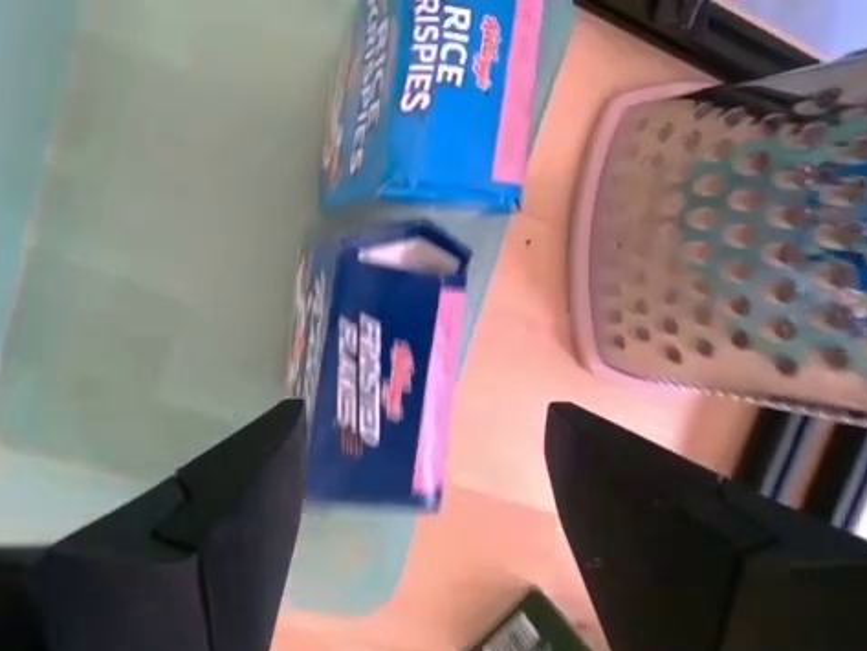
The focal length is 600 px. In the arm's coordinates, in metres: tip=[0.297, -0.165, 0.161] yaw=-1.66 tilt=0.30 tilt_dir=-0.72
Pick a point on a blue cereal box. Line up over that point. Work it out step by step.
Blue cereal box: pixel (382, 275)
Going straight down, the gripper lands at: (386, 375)
Offset right in the picture: about 0.000 m
Offset up in the picture: about 0.025 m
Picture right, in the arm's axes = (cos(yaw), sin(yaw)) = (cos(-1.66), sin(-1.66)) = (-0.089, -0.996)
Picture up, in the arm's axes = (-sin(yaw), cos(yaw)) = (0.996, -0.089)
Move = offset right * picture right + offset up * picture up = 0.000 * (-0.089, -0.996) + 0.025 * (0.996, -0.089) = (0.025, -0.002) m
Goal = tip + move = (0.297, -0.165) + (0.025, -0.002) = (0.322, -0.167) m
Distance to move = sqrt(0.025^2 + (-0.002)^2) = 0.025 m
Lined up before moving (within 0.02 m)? 0.025 >= 0.02, so no
